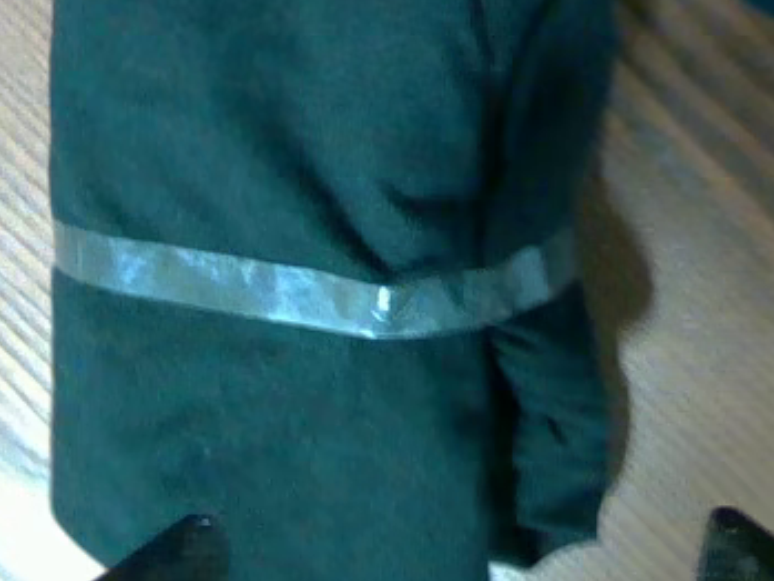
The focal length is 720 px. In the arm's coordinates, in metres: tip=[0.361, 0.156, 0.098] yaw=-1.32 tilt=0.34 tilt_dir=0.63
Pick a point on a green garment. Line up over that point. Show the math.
Green garment: at (335, 49)
Spot straight below the gripper: (477, 415)
Error right in the picture ≈ -0.029 m
Error up in the picture ≈ 0.075 m
Picture right, in the arm's axes = (cos(yaw), sin(yaw)) = (cos(-1.32), sin(-1.32)) = (0.248, -0.969)
Picture up, in the arm's axes = (-sin(yaw), cos(yaw)) = (0.969, 0.248)
Move = error right × picture right + error up × picture up = -0.029 × (0.248, -0.969) + 0.075 × (0.969, 0.248) = (0.065, 0.047) m
New position = tip + move = (0.361, 0.156) + (0.065, 0.047) = (0.426, 0.203) m
Length of the move = √(0.065² + 0.047²) = 0.080 m
Lined up to begin with (within 0.02 m)? 0.080 ≥ 0.02, so no
